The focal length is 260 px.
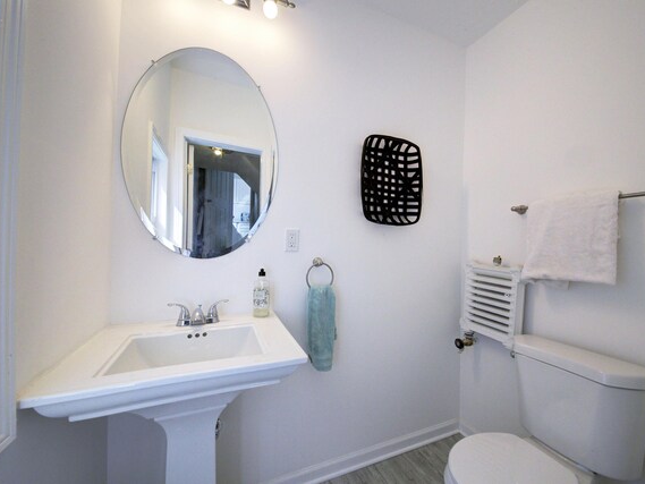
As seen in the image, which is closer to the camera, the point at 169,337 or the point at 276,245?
the point at 169,337

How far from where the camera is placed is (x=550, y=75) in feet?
4.09

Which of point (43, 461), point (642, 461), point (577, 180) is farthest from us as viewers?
point (577, 180)

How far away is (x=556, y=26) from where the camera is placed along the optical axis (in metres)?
1.22

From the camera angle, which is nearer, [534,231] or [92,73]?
[92,73]

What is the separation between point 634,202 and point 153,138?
1.94 m

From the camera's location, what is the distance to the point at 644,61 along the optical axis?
957 mm

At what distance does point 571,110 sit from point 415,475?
1.95 metres

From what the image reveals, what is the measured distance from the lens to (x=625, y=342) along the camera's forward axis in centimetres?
98

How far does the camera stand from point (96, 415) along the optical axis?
2.15ft

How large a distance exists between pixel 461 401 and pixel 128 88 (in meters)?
2.43

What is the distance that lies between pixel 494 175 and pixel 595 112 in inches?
18.3

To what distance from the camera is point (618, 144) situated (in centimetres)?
102

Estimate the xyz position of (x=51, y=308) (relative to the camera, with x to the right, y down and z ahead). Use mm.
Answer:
(-720, 178, 711)

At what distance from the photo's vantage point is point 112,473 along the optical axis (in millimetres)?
1013

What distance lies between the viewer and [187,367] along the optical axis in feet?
2.37

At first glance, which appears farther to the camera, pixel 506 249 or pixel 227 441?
pixel 506 249

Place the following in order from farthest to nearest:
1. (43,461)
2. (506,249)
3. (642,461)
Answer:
1. (506,249)
2. (642,461)
3. (43,461)

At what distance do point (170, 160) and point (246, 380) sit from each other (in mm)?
933

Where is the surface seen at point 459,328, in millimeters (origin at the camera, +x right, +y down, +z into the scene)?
(900, 562, 1670)

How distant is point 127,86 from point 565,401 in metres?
2.09

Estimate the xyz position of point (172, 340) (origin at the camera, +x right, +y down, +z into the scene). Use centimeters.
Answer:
(-56, 37, 99)

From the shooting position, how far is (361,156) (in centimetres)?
140
